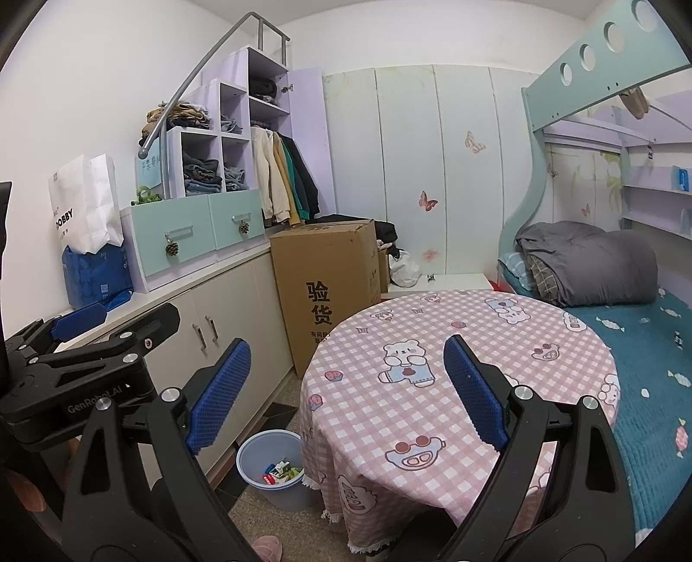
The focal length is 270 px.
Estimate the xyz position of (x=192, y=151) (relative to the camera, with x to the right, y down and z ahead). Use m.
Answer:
(-0.721, -0.535, 1.007)

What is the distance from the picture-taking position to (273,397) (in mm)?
1229

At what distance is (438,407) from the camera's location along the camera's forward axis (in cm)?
30.1

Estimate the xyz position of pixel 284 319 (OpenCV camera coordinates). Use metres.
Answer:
(-0.317, 0.274, 1.317)

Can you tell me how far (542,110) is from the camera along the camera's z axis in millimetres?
1039

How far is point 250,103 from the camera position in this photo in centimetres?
124.7

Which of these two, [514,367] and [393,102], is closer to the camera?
[514,367]

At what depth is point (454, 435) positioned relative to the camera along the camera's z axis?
0.251m

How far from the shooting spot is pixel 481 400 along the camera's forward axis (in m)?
0.073

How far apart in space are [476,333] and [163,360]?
2.782ft

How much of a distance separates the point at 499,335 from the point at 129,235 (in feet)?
3.437

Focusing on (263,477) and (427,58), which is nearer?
(263,477)

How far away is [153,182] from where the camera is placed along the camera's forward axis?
2.768 ft

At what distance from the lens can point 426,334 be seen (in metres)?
0.489

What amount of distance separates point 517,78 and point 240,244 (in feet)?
6.685

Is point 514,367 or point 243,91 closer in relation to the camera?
point 514,367

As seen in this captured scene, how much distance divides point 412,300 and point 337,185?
4.276 feet

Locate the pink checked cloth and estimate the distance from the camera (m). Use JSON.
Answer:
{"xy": [430, 400], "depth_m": 0.316}
